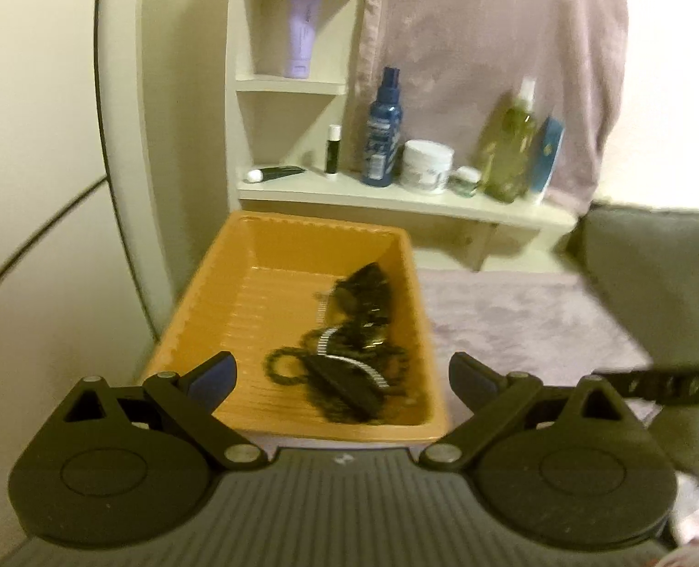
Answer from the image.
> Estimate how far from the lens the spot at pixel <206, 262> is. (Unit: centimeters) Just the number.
30.9
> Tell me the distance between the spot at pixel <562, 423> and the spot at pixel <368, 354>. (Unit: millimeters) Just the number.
235
